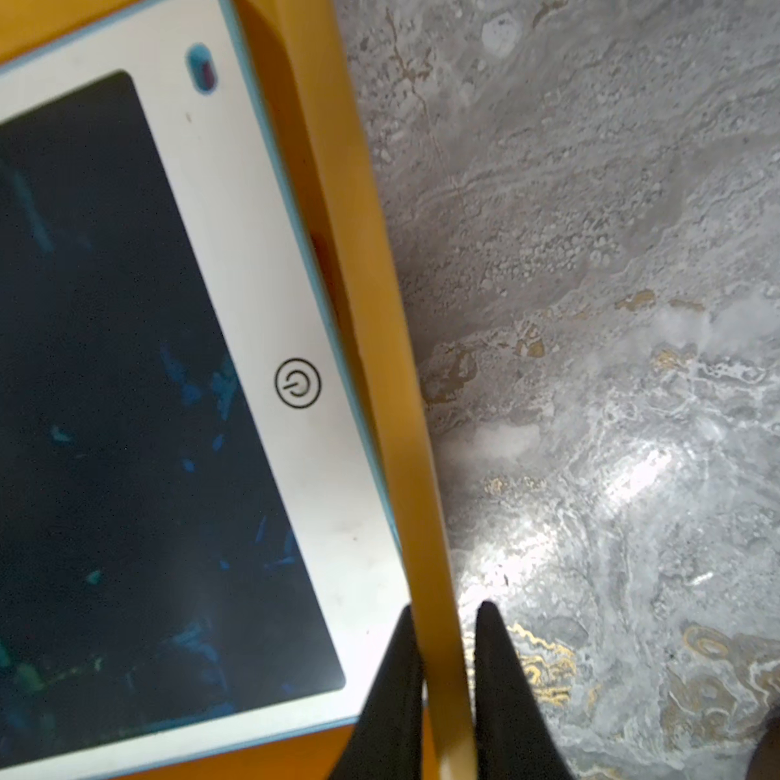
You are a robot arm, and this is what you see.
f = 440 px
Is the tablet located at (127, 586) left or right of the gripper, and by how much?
Maybe 0.105 m to the left.

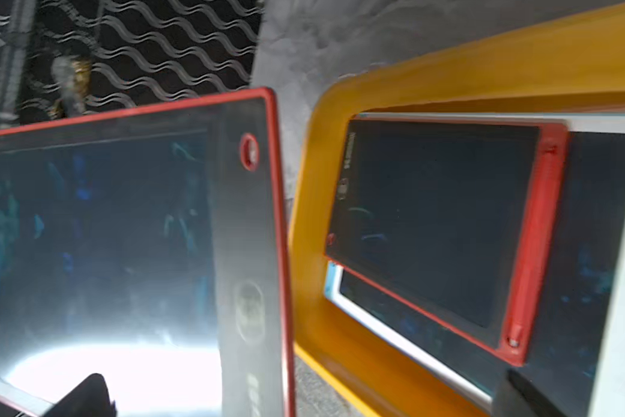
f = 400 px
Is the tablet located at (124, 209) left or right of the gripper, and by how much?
Maybe 0.084 m to the left.

